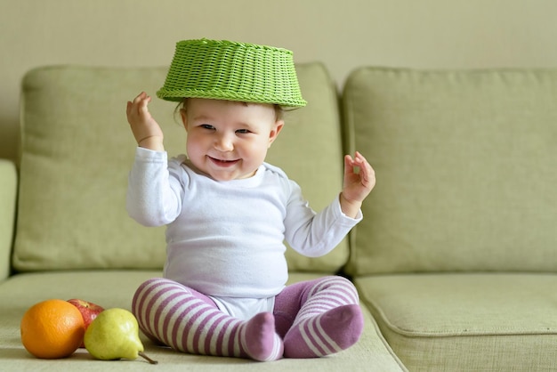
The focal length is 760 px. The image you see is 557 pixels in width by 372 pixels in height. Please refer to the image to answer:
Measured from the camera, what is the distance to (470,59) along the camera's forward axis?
2428mm

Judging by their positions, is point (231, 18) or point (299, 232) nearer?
point (299, 232)

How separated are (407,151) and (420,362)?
752 millimetres

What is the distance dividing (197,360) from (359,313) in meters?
0.26

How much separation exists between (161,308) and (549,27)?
175 cm

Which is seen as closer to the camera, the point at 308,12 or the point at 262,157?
the point at 262,157

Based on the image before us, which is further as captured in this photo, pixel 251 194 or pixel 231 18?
pixel 231 18

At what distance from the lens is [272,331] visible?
1.14 meters

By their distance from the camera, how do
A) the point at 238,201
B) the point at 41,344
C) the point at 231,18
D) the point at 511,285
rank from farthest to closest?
the point at 231,18 → the point at 511,285 → the point at 238,201 → the point at 41,344

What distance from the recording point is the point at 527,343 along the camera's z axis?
139 centimetres

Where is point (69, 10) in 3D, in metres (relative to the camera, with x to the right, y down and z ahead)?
(-0.64, -0.54, 2.34)

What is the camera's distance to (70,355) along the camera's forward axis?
4.01 feet

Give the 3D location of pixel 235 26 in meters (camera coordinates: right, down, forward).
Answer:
(-0.13, -0.50, 2.36)

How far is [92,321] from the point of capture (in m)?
1.25

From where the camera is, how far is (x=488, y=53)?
8.00 feet

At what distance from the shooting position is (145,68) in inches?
81.5

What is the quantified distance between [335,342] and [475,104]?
1.07m

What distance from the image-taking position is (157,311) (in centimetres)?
123

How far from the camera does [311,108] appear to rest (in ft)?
6.79

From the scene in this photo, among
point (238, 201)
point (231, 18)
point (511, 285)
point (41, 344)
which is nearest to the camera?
point (41, 344)

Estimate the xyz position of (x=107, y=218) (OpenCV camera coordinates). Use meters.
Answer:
(-0.44, 0.08, 1.94)

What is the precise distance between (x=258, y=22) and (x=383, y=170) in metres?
0.68

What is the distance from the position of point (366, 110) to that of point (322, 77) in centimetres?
17
